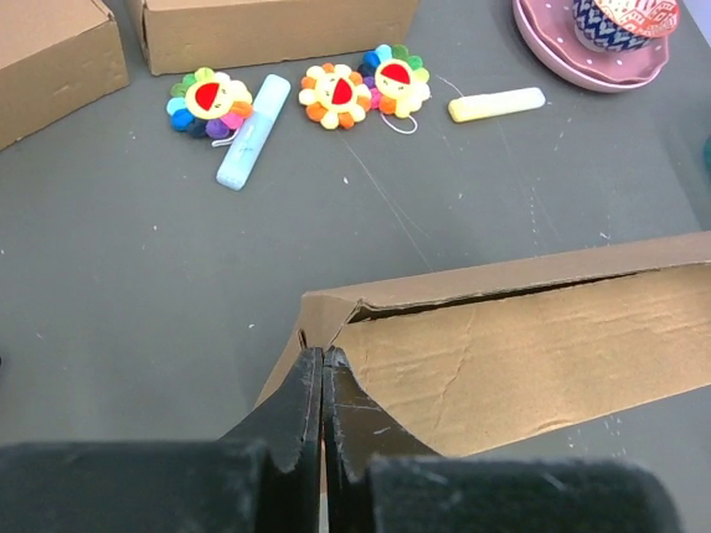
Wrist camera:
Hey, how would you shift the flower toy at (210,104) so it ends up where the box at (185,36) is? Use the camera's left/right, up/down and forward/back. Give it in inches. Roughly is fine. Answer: left 1, up 2 and back 0
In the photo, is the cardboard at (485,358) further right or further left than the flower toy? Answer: right
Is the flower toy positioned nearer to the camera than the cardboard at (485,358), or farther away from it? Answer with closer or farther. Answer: farther
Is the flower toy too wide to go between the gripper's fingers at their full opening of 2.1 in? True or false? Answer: true
